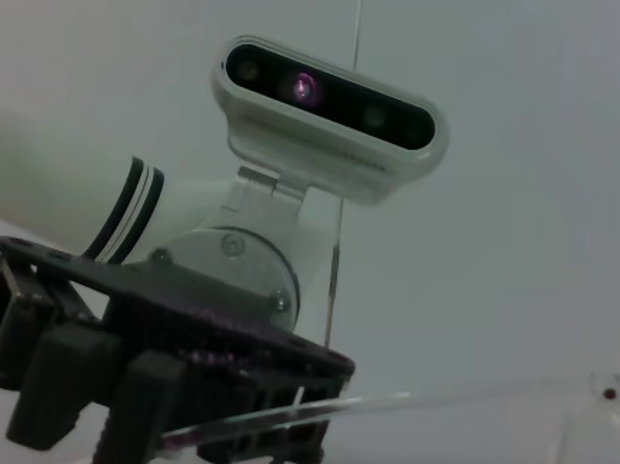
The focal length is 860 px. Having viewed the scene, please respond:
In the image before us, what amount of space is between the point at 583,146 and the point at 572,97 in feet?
0.145

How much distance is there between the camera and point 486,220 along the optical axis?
0.771 m

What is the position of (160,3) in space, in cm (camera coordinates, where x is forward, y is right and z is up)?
(76.1, -13.1, 20.1)

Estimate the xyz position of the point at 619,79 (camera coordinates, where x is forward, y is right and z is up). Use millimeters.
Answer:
(756, 271, 134)

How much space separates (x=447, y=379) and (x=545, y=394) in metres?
0.091

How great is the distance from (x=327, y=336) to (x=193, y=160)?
20.0cm

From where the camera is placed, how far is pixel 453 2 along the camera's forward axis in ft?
2.459

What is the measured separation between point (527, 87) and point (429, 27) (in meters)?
0.101

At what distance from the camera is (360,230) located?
0.774 metres

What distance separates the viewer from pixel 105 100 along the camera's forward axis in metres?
0.773

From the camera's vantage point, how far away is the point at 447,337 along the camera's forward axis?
0.784 metres

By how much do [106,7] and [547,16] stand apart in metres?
0.385

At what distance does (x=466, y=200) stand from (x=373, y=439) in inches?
9.15

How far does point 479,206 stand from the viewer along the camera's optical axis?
0.770 m

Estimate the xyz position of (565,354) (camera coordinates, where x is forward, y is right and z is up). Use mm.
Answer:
(790, 232, -112)

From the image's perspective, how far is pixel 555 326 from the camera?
0.786m

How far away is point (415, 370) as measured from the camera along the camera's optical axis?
78.7cm

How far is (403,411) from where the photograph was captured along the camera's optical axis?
790 millimetres
